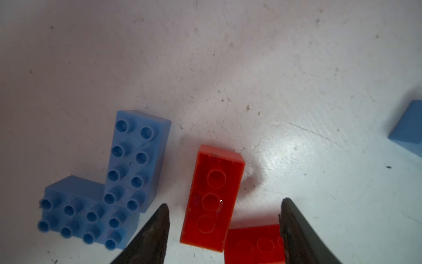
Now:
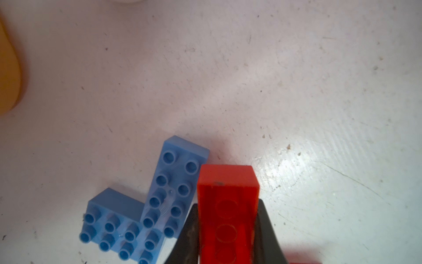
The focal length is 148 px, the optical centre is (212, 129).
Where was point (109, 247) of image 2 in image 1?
[72, 233]
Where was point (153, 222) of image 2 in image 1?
[116, 198]
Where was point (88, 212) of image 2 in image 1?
[44, 198]
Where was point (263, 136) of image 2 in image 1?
[222, 100]
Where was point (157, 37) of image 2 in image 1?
[104, 10]
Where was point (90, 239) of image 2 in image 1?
[49, 227]
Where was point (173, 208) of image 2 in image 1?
[134, 179]
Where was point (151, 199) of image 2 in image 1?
[110, 173]
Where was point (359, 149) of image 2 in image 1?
[313, 101]
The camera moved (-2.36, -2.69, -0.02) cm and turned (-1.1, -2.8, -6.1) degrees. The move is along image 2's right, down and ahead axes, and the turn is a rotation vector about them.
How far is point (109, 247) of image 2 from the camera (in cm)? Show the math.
Same point in image 1: (72, 233)
Lens distortion: small, but non-square pixels can throw off triangulation
Depth by eye ≈ 11.1 cm
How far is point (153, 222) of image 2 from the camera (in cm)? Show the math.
Same point in image 1: (116, 198)
Lens distortion: small, but non-square pixels can throw off triangulation
Depth by eye ≈ 10.5 cm
